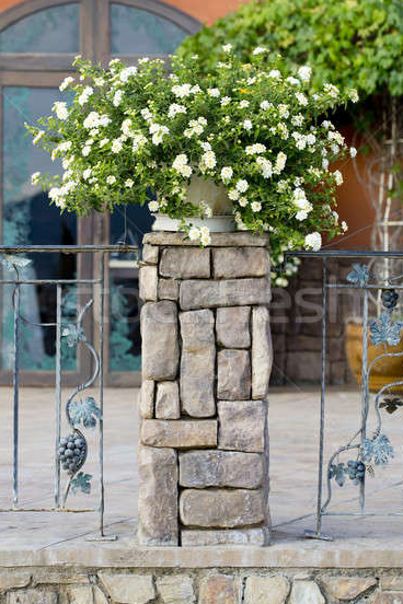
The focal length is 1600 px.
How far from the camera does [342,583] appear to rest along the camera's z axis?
4828mm

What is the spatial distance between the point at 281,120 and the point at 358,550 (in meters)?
1.32

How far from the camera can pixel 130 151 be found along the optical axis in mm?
4688

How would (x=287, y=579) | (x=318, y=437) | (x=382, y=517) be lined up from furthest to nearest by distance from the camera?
(x=318, y=437), (x=382, y=517), (x=287, y=579)

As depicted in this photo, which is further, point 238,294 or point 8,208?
point 8,208

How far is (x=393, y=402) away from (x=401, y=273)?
7.42m

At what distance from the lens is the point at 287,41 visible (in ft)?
37.3

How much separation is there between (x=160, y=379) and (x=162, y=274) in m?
0.32

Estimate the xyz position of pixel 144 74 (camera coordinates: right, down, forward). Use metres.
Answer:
(-0.17, -0.69, 4.83)

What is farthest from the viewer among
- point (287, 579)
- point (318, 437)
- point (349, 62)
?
point (349, 62)

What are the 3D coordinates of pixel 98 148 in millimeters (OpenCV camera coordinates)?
(-311, -462, 4797)

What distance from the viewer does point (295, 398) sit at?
1145cm

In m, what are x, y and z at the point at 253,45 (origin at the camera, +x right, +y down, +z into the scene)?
(0.37, -1.84, 11.46)

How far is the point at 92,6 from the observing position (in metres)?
11.8

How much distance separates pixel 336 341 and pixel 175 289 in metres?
7.99

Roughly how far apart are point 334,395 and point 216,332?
7028 mm

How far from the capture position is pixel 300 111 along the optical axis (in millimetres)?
5014

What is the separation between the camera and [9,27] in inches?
465

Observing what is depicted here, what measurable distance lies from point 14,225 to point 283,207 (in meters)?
7.45

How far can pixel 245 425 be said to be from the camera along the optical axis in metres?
4.88

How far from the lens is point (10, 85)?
11780 millimetres

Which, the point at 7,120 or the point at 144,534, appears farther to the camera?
the point at 7,120

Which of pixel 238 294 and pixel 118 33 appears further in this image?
pixel 118 33
